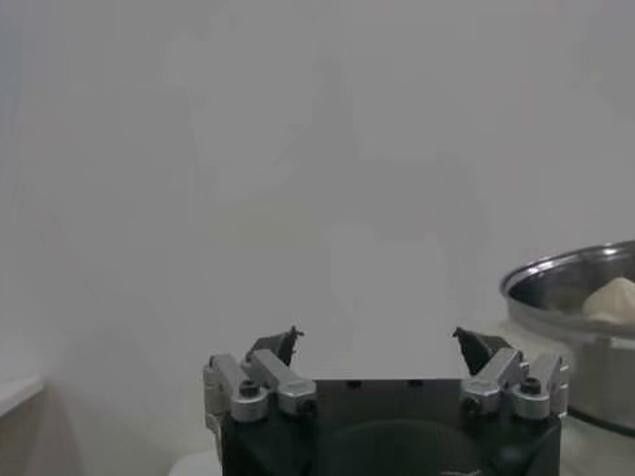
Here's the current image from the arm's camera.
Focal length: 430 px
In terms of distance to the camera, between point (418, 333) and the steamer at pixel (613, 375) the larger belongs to point (418, 333).
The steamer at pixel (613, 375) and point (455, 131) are 45 centimetres apart.
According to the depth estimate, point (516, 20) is 60 centimetres from the camera.
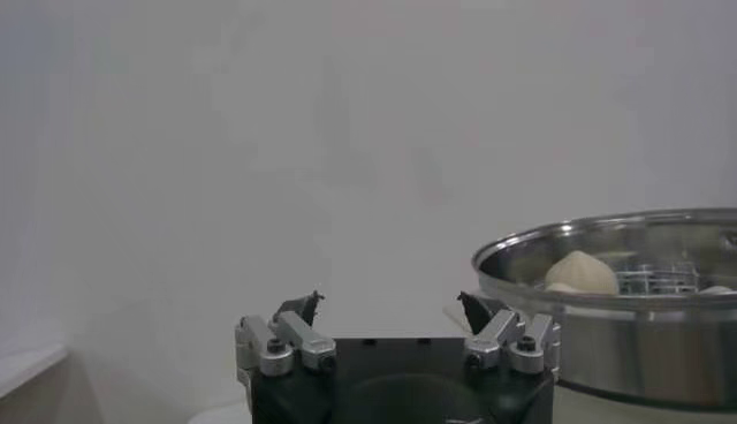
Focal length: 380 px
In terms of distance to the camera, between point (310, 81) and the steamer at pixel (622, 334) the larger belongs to point (310, 81).
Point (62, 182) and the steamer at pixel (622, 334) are 76 centimetres apart.
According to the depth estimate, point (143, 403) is 66 centimetres from the camera.
